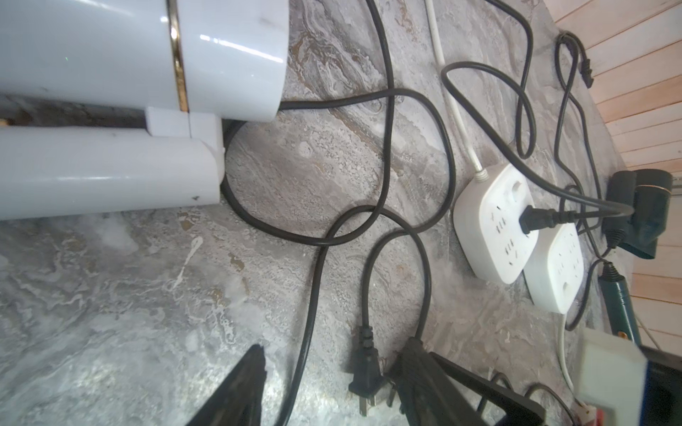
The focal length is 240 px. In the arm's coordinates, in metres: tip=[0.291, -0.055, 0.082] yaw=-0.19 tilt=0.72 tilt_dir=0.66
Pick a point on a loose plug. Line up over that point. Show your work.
Loose plug: pixel (365, 383)
Spot straight below the gripper: (282, 306)
Gap right in the image ≈ 0.051 m
Gap up in the image ≈ -0.051 m
Image right, in the arm's axes = (cos(yaw), sin(yaw)) = (cos(-0.19), sin(-0.19)) = (0.982, -0.189)
Image up, in the arm's axes = (-sin(yaw), cos(yaw)) = (0.189, 0.982)
Move = gap right × image right + gap up × image up = 0.051 × (0.982, -0.189) + (-0.051) × (0.189, 0.982) = (0.040, -0.060) m
New position = tip + move = (0.291, -0.055) + (0.040, -0.060) = (0.331, -0.115) m
Length of the move = √(0.040² + (-0.060)²) = 0.072 m
Lined up before the move (within 0.02 m)? 0.072 ≥ 0.02, so no
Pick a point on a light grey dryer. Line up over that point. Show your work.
Light grey dryer: pixel (92, 55)
Spot straight below the gripper: (282, 306)
Gap right in the image ≈ -0.078 m
Gap up in the image ≈ 0.096 m
Image right, in the arm's axes = (cos(yaw), sin(yaw)) = (cos(-0.19), sin(-0.19)) = (0.982, -0.189)
Image up, in the arm's axes = (-sin(yaw), cos(yaw)) = (0.189, 0.982)
Move = gap right × image right + gap up × image up = -0.078 × (0.982, -0.189) + 0.096 × (0.189, 0.982) = (-0.058, 0.109) m
New position = tip + move = (0.291, -0.055) + (-0.058, 0.109) = (0.233, 0.054) m
Length of the move = √((-0.058)² + 0.109²) = 0.123 m
Lined up before the move (within 0.02 m)? 0.123 ≥ 0.02, so no
